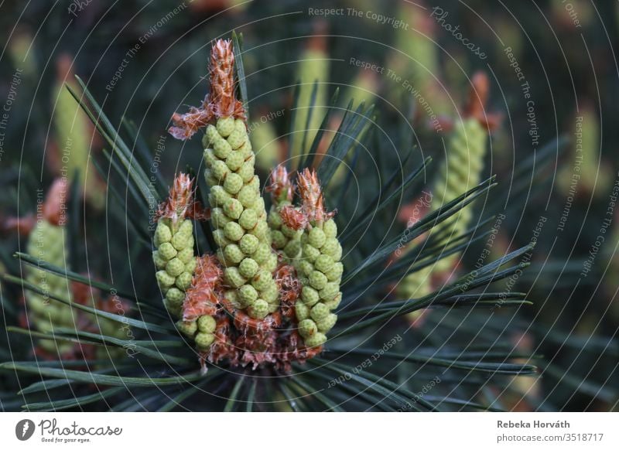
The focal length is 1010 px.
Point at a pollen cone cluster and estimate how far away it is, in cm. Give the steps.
Pixel: (252, 247)
Endpoints: (215, 42), (275, 365)
Size in the image = sqrt((275 - 215)^2 + (365 - 42)^2) = 329 px
Actual size: about 6.3 cm
Depth = focal length * actual size / size in the image = 1010 * 6.3 / 329 = 19.3 cm
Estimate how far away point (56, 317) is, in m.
0.224
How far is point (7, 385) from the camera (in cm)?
23.5
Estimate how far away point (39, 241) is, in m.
0.223
